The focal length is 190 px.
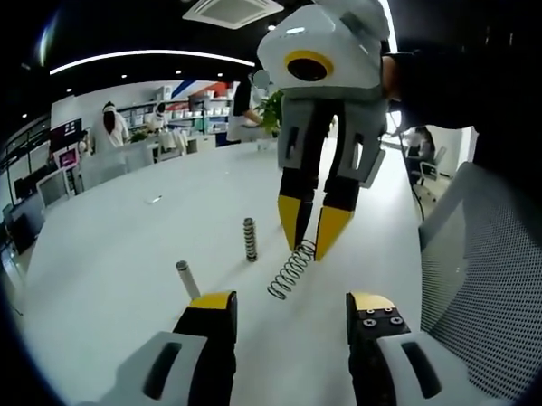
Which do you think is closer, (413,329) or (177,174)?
(413,329)

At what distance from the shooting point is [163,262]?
23.3cm

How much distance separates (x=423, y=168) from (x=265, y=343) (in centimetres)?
303.9

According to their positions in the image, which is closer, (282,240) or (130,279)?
(130,279)

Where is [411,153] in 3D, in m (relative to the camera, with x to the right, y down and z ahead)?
(2.227, -0.828, 2.389)

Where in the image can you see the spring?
(290,270)

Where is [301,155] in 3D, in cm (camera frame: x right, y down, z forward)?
(2.4, -3.8, 14.6)

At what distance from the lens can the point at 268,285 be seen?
20.7 cm

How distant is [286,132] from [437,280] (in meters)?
0.260

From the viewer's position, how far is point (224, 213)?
37.6 centimetres

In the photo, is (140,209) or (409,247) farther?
(140,209)

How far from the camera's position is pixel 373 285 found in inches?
7.61

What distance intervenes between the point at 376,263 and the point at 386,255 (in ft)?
0.100

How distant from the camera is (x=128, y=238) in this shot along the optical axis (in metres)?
0.283

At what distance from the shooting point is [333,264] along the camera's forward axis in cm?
23.5

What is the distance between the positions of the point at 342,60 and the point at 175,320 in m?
0.251

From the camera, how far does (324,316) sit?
0.163 metres

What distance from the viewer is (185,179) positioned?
2.022 ft
